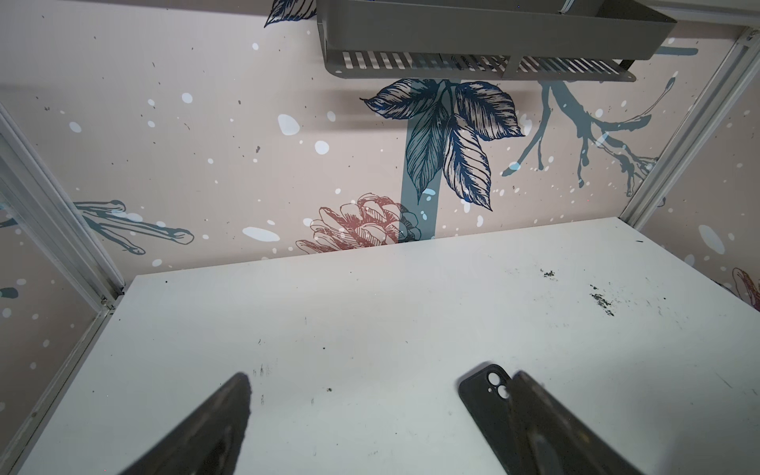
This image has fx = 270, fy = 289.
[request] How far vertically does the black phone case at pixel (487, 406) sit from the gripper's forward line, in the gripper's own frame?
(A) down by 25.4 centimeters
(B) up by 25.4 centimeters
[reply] (A) down by 25.4 centimeters
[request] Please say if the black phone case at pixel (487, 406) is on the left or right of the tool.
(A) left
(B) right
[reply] (B) right
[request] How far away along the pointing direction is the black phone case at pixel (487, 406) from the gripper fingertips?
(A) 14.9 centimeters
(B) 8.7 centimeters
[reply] (A) 14.9 centimeters
